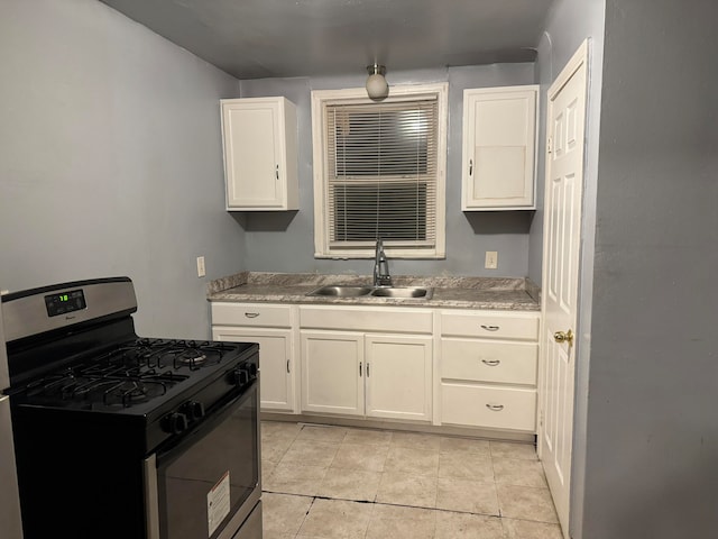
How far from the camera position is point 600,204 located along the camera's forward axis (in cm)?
161

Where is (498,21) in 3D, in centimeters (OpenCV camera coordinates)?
(70, -123, 246)

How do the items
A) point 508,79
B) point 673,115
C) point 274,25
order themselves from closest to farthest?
point 673,115 < point 274,25 < point 508,79

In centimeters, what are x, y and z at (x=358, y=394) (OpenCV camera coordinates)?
(0, 77, 303)

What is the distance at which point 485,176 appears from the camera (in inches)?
118

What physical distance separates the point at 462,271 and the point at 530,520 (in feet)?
5.36

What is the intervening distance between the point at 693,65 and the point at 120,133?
7.48 ft

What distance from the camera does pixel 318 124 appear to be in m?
3.43

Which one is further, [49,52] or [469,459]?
[469,459]

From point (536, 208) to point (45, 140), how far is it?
8.15 ft

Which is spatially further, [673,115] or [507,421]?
[507,421]

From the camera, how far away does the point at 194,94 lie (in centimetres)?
293

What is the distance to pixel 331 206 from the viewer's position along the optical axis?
140 inches

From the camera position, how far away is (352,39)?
8.83ft

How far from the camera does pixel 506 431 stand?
2879 millimetres

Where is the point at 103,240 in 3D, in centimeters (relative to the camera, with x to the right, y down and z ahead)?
(-113, -13, 218)

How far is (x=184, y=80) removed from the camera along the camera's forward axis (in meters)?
2.81

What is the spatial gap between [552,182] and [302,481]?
6.37 feet

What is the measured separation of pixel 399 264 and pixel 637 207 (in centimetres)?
199

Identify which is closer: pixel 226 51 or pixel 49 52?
pixel 49 52

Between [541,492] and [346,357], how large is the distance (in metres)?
1.27

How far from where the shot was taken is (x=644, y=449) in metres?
1.68

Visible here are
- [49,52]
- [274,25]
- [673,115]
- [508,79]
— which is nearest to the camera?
[673,115]
